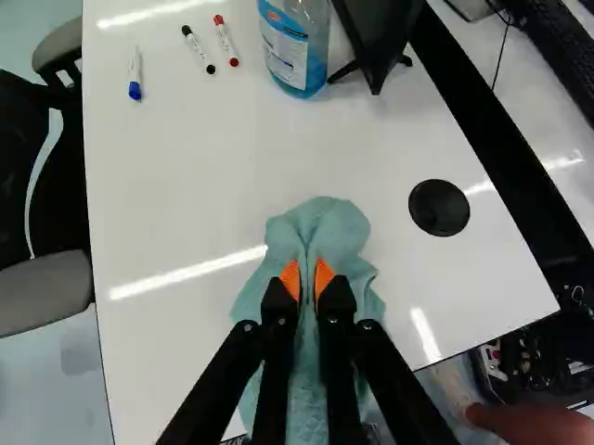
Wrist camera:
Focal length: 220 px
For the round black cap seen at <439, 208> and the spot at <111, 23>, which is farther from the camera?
The spot at <111, 23>.

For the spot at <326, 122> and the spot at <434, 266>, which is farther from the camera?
The spot at <326, 122>.

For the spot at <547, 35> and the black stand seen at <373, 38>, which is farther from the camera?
The spot at <547, 35>.

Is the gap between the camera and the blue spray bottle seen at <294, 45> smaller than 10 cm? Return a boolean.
False

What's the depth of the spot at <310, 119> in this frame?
36.7 cm.

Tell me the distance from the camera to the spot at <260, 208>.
33.0 cm.

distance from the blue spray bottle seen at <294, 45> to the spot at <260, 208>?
22.4 cm.

